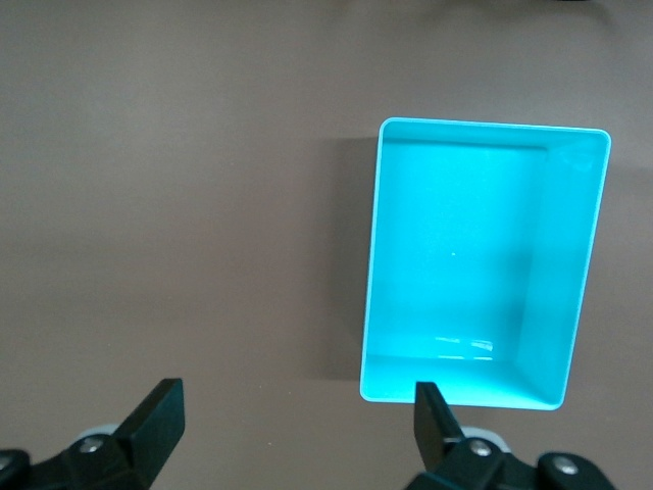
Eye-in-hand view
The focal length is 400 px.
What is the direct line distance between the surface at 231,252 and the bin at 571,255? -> ~41.8cm
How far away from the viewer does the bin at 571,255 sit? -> Around 44.8cm.
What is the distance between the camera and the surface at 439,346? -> I'd estimate 55.0cm.
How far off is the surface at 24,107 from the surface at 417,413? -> Close to 60.1cm.
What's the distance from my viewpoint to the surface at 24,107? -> Around 50.0cm.
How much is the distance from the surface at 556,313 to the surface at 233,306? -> Approximately 41.2cm.
